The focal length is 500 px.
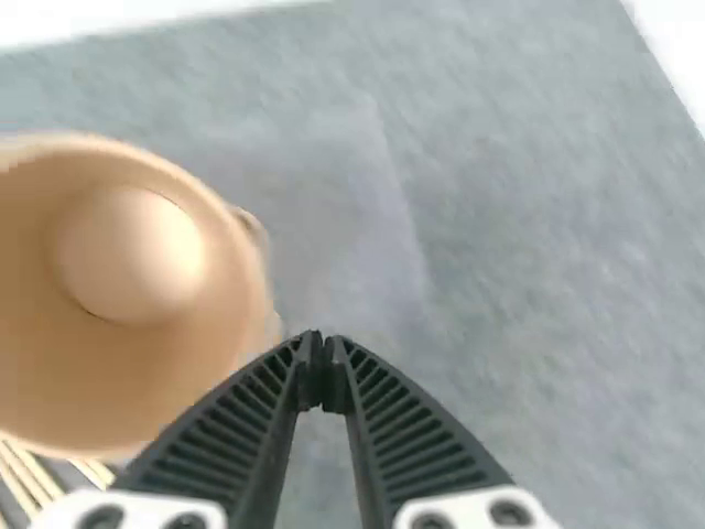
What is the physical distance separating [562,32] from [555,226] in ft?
0.678

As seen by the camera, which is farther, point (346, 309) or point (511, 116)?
point (511, 116)

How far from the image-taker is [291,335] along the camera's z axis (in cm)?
35.4

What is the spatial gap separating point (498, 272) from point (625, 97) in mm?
222

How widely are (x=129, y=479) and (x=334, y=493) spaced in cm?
27.1

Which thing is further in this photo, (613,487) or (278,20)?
(278,20)

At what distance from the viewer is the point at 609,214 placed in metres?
0.415

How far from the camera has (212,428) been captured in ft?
0.307

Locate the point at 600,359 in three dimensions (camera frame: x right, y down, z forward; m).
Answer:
(0.177, 0.071, 0.372)

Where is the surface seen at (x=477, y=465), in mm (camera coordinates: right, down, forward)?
(20, 35, 86)

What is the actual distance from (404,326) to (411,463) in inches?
10.97

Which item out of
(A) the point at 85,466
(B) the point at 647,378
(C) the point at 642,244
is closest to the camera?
(A) the point at 85,466

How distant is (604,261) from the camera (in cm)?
40.0

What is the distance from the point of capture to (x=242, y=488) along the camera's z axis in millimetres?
81

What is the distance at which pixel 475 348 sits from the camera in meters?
0.365

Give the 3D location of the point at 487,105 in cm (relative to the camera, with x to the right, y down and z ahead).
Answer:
(11.0, -14.1, 43.9)

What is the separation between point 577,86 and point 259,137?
29.2 cm

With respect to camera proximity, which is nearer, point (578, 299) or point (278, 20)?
point (578, 299)

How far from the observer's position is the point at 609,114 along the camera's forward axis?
1.478ft

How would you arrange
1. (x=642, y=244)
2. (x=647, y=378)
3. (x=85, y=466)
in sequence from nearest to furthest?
(x=85, y=466) → (x=647, y=378) → (x=642, y=244)

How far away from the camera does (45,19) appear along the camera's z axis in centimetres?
39.0

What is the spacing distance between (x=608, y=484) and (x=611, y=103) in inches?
12.78

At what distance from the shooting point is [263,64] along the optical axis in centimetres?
42.8
